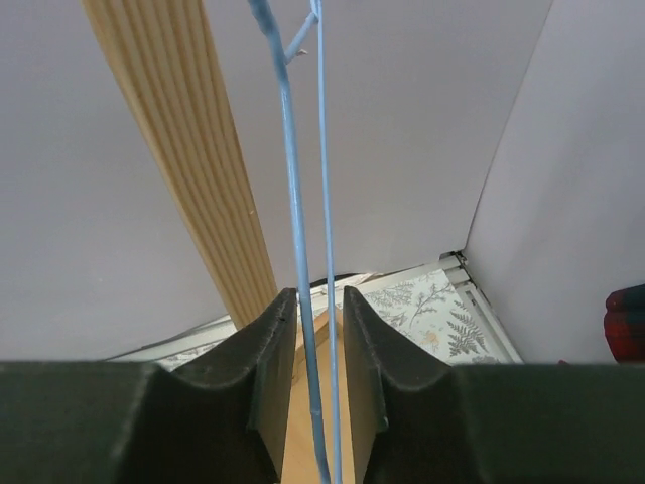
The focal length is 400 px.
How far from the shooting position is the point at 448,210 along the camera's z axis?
585mm

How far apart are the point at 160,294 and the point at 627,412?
22.74 inches

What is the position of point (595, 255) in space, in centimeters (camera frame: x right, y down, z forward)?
(28.0, 0.9, 40.3)

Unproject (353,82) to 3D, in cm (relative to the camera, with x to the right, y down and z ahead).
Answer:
(3.0, -16.3, 39.1)

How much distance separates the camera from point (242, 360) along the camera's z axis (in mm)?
81

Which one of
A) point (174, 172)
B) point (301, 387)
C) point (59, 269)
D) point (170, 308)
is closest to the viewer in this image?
point (174, 172)

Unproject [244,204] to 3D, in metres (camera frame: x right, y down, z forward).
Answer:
(-0.051, -0.028, 0.259)

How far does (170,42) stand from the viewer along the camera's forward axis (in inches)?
6.54

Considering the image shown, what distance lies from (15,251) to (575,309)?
2.065 feet

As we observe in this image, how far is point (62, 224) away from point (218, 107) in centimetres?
31.5

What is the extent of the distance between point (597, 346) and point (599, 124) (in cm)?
23.9

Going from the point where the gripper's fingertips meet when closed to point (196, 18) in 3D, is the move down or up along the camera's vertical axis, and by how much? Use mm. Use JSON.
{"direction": "up", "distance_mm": 116}

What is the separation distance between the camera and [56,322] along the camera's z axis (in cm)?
52.7

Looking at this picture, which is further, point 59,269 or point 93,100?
point 59,269

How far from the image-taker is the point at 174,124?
0.630 feet

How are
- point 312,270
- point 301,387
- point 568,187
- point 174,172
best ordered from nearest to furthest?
point 174,172 → point 568,187 → point 301,387 → point 312,270

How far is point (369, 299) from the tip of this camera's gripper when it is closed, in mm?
477

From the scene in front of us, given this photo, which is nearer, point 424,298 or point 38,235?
point 38,235

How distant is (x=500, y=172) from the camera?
518 mm

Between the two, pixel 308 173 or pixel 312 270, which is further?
pixel 312 270

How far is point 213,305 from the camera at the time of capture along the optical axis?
1.979 feet

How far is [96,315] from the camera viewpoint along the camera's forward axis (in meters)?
0.54

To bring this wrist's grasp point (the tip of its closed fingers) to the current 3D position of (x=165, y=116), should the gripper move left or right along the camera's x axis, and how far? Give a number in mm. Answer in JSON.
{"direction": "left", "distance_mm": 73}

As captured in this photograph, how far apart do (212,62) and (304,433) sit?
449mm

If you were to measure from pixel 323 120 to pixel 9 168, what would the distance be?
0.30m

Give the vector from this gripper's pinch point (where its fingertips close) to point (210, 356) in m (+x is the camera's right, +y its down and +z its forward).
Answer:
(-0.023, 0.004, -0.066)

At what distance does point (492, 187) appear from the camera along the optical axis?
54.4 centimetres
